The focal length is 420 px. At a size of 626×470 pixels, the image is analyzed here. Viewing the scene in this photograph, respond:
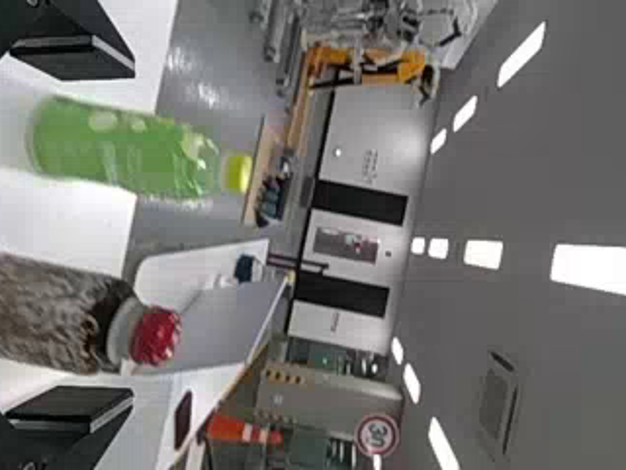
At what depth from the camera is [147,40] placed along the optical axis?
1.420ft

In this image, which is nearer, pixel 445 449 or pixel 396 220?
pixel 445 449

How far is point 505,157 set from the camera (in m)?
4.445

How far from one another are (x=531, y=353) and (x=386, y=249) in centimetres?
529.5

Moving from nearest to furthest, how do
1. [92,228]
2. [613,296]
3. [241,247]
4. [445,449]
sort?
1. [92,228]
2. [241,247]
3. [613,296]
4. [445,449]

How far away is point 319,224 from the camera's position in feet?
27.982

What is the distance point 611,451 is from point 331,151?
272.31 inches

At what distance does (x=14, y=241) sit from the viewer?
0.319m

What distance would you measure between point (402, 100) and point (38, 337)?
855.4cm

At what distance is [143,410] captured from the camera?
46.3 centimetres

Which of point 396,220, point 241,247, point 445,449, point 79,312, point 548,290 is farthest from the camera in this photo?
point 396,220

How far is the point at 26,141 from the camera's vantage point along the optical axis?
12.09 inches

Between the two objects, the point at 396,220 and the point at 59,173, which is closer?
the point at 59,173

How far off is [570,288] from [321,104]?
6522 millimetres

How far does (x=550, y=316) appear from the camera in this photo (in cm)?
294.9

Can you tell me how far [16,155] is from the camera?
0.993 ft

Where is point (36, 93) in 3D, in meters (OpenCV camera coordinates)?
(-0.194, -0.100, 0.308)

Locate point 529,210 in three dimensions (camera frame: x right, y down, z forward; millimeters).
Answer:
(1917, -217, 3629)

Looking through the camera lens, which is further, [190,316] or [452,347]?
[452,347]

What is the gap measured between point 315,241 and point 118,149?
8.254m

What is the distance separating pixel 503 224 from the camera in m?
4.126

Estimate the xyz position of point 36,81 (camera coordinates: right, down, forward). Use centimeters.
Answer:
(-19.3, -10.8, 30.6)

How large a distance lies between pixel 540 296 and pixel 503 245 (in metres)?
0.962
